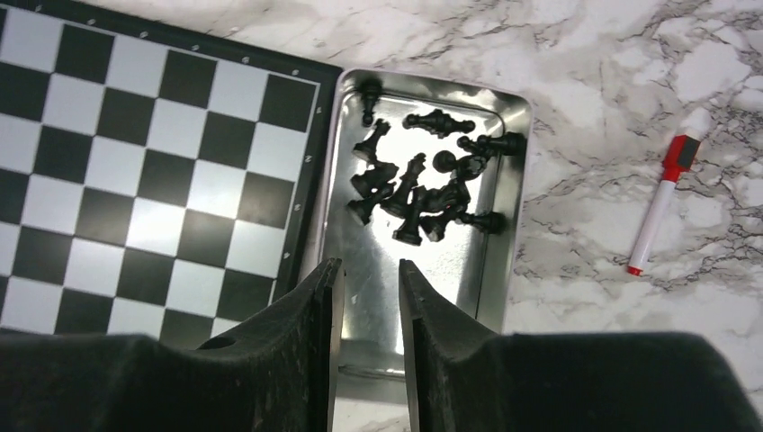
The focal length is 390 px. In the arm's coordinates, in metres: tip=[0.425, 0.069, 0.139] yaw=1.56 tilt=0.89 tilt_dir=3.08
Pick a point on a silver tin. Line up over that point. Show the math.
Silver tin: at (360, 270)
Spot straight below the gripper: (366, 248)
Gap right in the picture ≈ -0.004 m
Gap up in the picture ≈ -0.015 m
Picture right, in the arm's axes = (cos(yaw), sin(yaw)) = (cos(1.56), sin(1.56)) = (0.011, 1.000)
Picture up, in the arm's axes = (-sin(yaw), cos(yaw)) = (-1.000, 0.011)
Move = gap right · picture right + gap up · picture up = -0.004 · (0.011, 1.000) + (-0.015) · (-1.000, 0.011) = (0.015, -0.004) m
New position = tip + move = (0.425, 0.069) + (0.015, -0.004) = (0.440, 0.065) m
Length of the move = √(0.015² + (-0.004)²) = 0.016 m
Lined up to begin with (within 0.02 m)? 0.016 < 0.02, so yes
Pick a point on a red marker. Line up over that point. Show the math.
Red marker: at (661, 202)
Spot straight below the gripper: (366, 248)
Gap right in the picture ≈ 0.211 m
Gap up in the picture ≈ 0.030 m
Picture right, in the arm's axes = (cos(yaw), sin(yaw)) = (cos(1.56), sin(1.56)) = (0.011, 1.000)
Picture up, in the arm's axes = (-sin(yaw), cos(yaw)) = (-1.000, 0.011)
Move = gap right · picture right + gap up · picture up = 0.211 · (0.011, 1.000) + 0.030 · (-1.000, 0.011) = (-0.028, 0.211) m
New position = tip + move = (0.425, 0.069) + (-0.028, 0.211) = (0.397, 0.280) m
Length of the move = √((-0.028)² + 0.211²) = 0.213 m
Lined up to begin with (within 0.02 m)? 0.213 ≥ 0.02, so no
